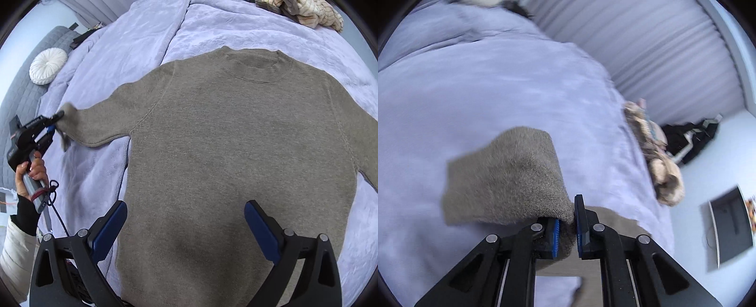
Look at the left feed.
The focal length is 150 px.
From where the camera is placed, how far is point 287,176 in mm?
167

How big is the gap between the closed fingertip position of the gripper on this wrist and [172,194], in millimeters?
92

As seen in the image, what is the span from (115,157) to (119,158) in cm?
1.1

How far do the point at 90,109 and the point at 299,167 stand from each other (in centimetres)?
49.7

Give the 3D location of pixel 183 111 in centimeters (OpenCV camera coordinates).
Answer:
(-0.4, -8.3, 23.8)

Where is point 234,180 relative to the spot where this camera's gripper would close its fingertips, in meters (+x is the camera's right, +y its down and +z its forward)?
(0.067, -0.009, 0.063)

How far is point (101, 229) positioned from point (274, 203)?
0.20 metres

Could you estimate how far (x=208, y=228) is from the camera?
0.19 metres

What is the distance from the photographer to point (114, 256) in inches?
8.85

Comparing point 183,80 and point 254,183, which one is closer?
point 254,183

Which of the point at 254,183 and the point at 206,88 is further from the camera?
the point at 206,88

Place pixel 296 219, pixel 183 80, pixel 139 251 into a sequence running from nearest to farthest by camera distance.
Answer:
pixel 296 219, pixel 139 251, pixel 183 80

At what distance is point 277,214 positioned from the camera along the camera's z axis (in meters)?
0.16

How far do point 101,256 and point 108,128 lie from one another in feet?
0.95

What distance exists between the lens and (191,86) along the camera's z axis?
241 mm

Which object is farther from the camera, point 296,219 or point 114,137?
point 114,137

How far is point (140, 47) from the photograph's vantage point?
0.33 metres

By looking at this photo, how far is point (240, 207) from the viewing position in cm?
18.0

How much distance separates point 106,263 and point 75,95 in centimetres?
55.3

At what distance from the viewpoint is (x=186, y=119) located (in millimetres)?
234

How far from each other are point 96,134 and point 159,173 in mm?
208

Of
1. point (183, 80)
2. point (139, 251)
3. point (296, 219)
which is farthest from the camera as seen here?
point (183, 80)

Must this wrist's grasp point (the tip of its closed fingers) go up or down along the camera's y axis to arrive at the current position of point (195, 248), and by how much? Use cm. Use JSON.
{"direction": "down", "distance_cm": 9.3}

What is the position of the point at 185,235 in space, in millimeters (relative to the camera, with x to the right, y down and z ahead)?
(0, 112, 194)

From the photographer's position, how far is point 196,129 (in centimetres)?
22.6

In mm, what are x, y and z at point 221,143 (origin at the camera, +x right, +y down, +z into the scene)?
(53, -25, 211)

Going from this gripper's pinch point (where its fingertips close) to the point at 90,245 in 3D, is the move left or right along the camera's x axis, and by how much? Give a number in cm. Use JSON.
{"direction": "left", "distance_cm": 5.6}
